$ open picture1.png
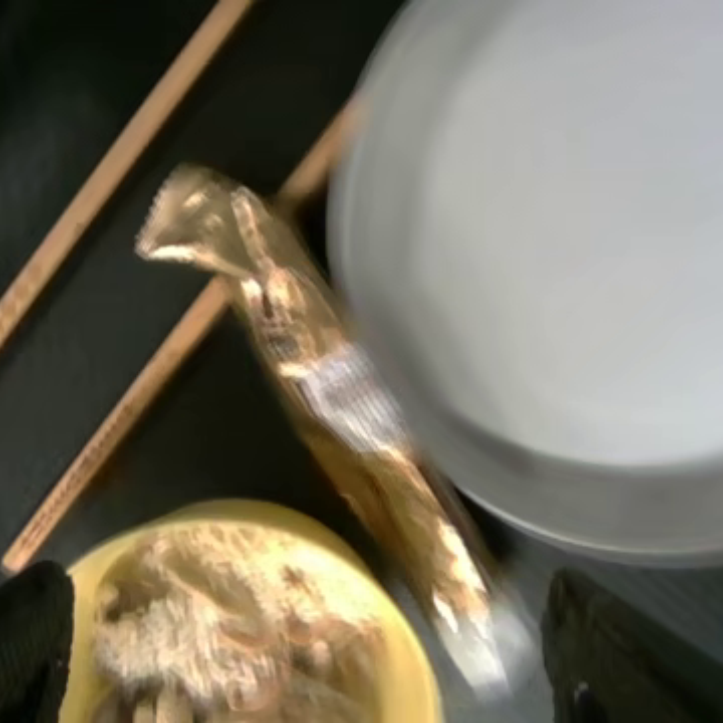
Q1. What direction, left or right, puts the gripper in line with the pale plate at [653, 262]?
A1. right

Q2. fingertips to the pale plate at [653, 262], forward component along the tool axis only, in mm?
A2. 119

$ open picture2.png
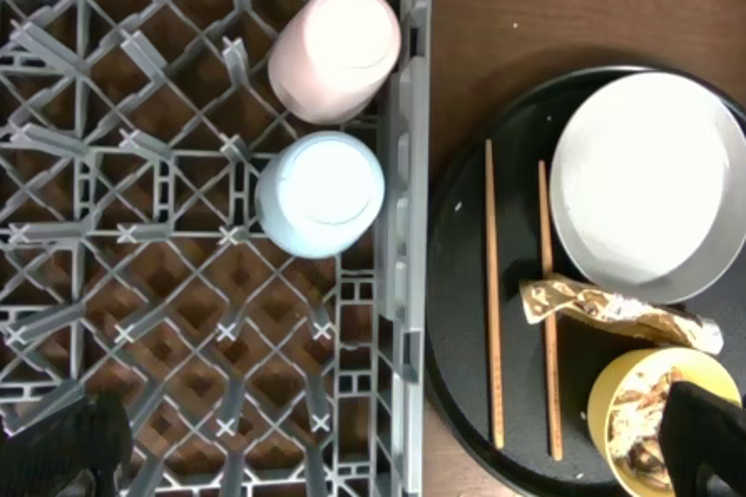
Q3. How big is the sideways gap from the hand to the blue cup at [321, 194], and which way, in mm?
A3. 39 to the left

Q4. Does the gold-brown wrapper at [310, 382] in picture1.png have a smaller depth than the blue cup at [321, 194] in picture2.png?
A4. yes

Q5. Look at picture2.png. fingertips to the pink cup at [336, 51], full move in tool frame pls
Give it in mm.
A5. 34 to the left, then 26 up, then 240 forward

